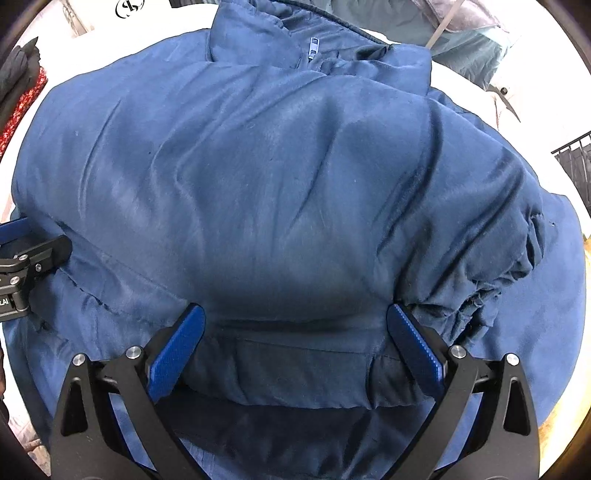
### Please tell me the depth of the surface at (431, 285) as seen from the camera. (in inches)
3.4

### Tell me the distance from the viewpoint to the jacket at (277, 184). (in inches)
3.5

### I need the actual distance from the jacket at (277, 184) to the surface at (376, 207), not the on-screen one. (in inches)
1.7

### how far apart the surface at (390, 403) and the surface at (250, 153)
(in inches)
5.7

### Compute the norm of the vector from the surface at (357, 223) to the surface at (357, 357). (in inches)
2.6

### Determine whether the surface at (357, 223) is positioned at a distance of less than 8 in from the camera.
Yes.

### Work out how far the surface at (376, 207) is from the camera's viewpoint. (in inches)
3.5

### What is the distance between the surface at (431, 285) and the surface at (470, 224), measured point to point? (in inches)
1.4

